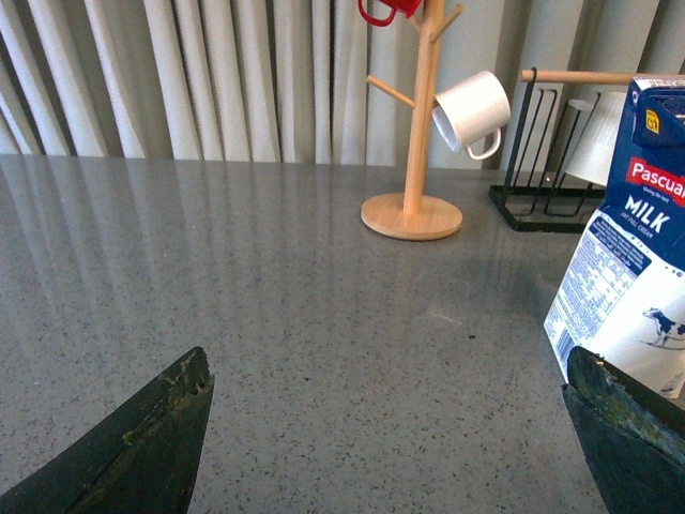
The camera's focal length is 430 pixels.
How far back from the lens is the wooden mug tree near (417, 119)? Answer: 470 mm.
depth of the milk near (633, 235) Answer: 263 mm.
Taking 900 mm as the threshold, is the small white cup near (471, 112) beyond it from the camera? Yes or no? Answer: No.
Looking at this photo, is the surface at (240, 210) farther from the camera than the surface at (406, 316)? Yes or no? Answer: Yes.
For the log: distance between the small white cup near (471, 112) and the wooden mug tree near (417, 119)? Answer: 57 mm.
